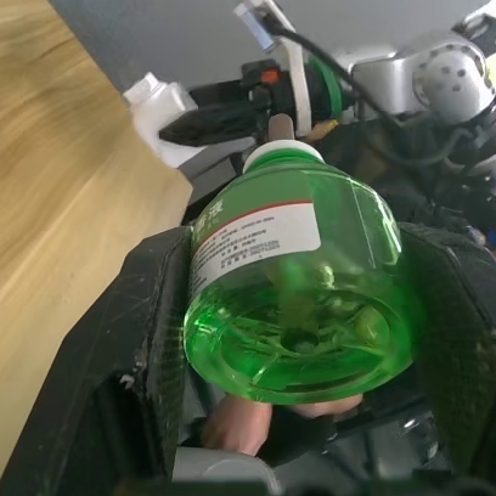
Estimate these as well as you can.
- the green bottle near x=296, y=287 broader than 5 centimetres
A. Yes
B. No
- B
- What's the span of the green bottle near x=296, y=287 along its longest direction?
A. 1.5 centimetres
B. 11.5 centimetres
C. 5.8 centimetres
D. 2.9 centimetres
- C
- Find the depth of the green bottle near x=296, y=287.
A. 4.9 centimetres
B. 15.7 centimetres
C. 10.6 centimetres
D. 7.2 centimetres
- D
